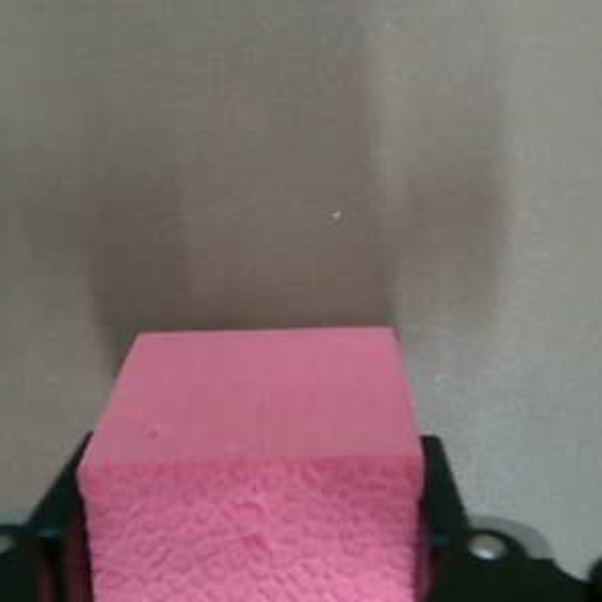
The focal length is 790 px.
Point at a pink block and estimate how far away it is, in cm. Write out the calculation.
Location: (253, 464)
Opposite edges: (86, 505), (417, 505)
Size in pixels = 417 - 86 = 331 px
Real size ≈ 5.5 cm
Depth = focal length * real size / size in pixels = 790 * 5.5 / 331 = 13.1 cm
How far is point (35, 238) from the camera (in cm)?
18.5
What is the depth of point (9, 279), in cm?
18.7
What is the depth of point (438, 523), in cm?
12.4
